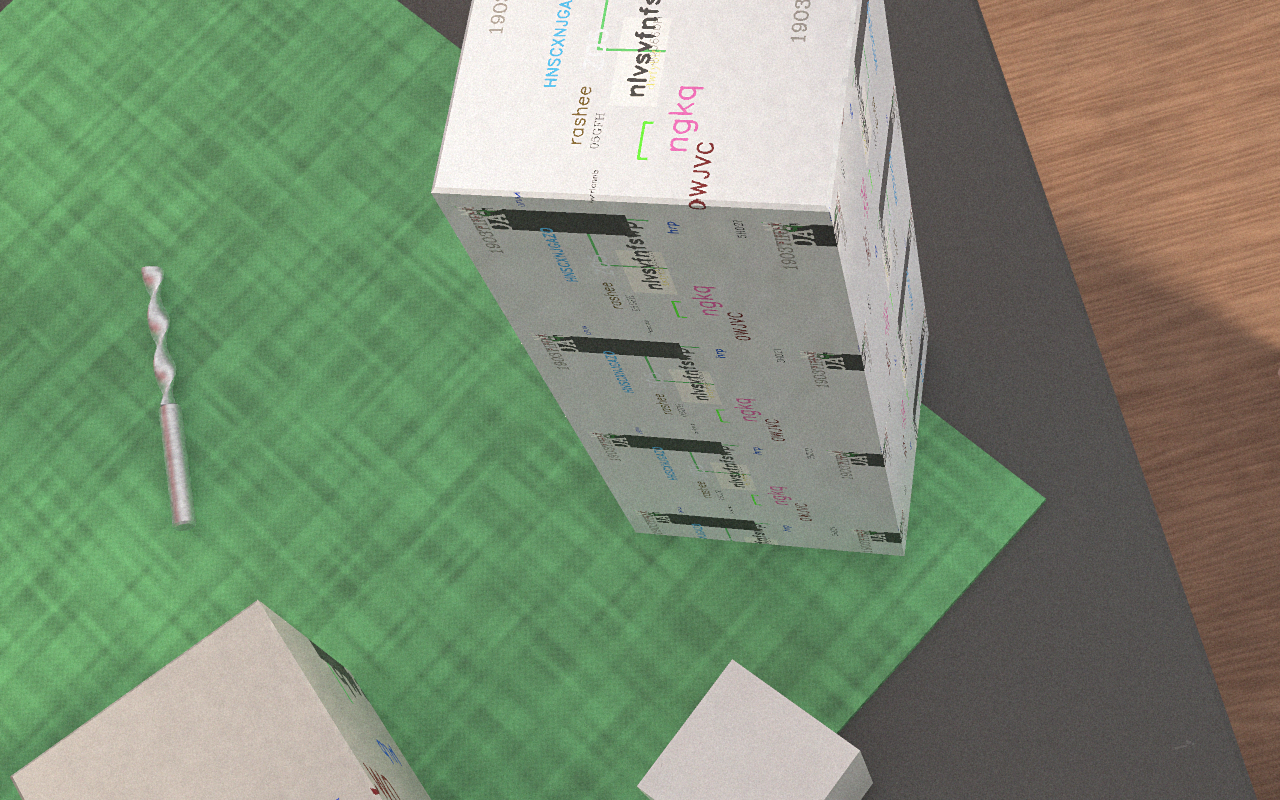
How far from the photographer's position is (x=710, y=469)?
18.41 inches

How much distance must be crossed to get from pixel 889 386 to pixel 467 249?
0.389 feet

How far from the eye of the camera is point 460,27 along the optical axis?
602 mm

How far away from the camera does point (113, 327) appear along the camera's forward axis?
582 millimetres

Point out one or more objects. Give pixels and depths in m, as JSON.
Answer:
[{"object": "box", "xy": [704, 253], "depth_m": 0.357}]

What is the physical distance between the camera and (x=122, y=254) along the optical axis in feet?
1.939

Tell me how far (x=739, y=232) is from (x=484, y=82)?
5.5 cm

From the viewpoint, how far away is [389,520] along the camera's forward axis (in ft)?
1.774

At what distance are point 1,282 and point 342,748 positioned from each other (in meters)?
0.228

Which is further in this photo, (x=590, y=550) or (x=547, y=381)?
(x=590, y=550)

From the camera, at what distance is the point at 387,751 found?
1.618 ft

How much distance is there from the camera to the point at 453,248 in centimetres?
57.0

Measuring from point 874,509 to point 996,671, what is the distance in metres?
0.057

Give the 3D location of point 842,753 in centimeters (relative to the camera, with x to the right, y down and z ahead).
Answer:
(4.7, 8.2, 45.5)

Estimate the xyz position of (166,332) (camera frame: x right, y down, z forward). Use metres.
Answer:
(-0.138, -0.020, 0.572)

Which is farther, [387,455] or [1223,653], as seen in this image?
[1223,653]

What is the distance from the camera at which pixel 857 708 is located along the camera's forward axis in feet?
1.628

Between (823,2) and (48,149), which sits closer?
(823,2)
